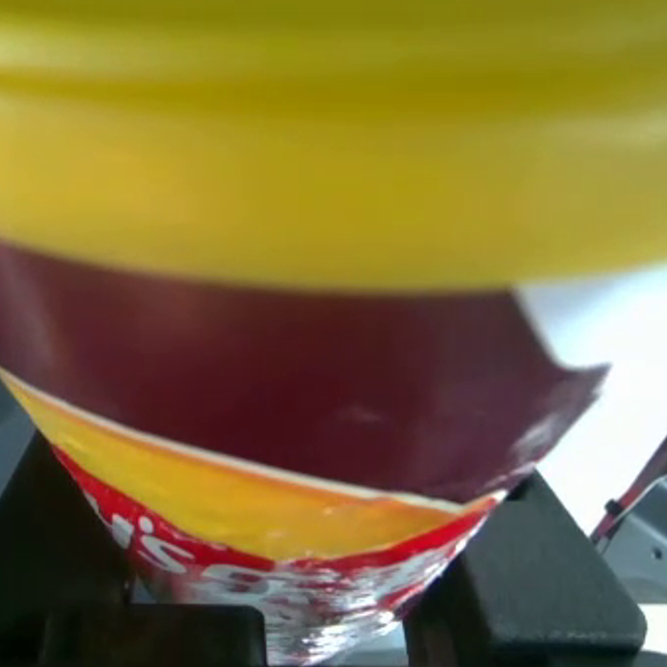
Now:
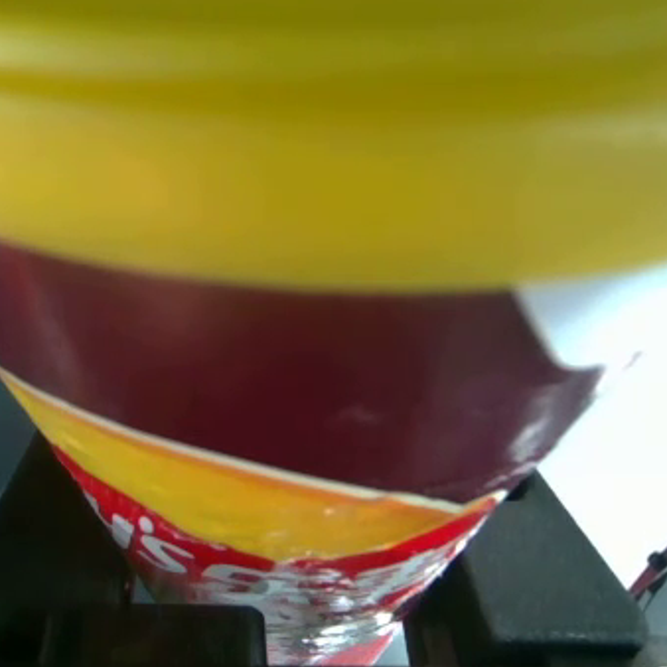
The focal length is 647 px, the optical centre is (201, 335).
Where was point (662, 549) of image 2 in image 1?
[618, 496]
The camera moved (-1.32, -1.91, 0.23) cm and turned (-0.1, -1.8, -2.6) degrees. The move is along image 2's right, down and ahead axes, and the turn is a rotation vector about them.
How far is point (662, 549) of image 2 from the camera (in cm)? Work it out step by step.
Match in image 1: (618, 496)
Lens distortion: too large to triangulate
Depth ≈ 39.9 cm
